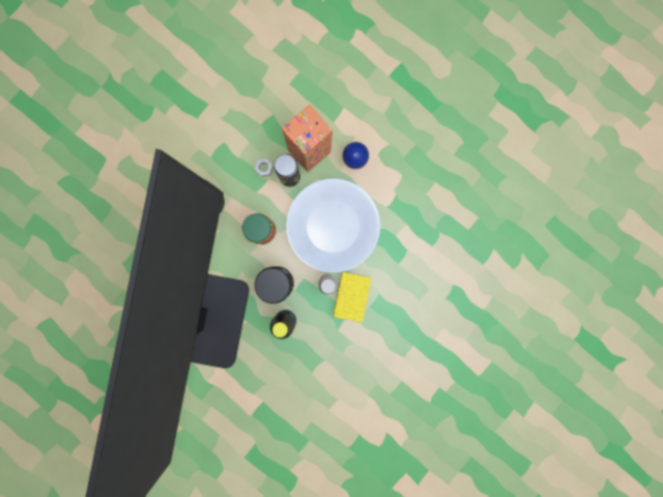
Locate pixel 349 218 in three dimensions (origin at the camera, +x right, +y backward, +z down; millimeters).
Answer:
(45, -1070, -74)

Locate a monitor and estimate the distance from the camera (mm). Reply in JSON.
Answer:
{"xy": [165, 330], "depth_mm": 741}

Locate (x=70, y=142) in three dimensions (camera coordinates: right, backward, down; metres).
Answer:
(-0.647, -1.065, -0.264)

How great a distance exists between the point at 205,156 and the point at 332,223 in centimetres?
35.6

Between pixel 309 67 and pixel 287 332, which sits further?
pixel 309 67

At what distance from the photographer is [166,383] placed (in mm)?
802

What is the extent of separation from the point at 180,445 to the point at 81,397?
271mm

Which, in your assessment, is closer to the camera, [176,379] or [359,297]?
[176,379]

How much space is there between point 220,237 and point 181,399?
38.2 cm

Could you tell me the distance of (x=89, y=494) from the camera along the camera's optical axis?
57.2cm

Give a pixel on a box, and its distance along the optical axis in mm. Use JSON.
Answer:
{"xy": [308, 138], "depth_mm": 890}

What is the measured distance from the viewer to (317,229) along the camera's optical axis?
42.05 inches

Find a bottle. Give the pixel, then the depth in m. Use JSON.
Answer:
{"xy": [283, 324], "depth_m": 0.917}

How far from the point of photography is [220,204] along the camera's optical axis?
945 millimetres

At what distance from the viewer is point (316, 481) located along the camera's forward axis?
3.461ft

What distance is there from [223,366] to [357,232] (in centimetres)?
46.6

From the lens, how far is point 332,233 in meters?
1.07

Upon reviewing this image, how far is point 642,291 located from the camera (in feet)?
3.56

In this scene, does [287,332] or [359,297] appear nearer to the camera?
[287,332]

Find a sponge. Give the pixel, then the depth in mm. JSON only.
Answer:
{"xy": [352, 297], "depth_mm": 1042}

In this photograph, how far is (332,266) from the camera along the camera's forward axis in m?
1.05
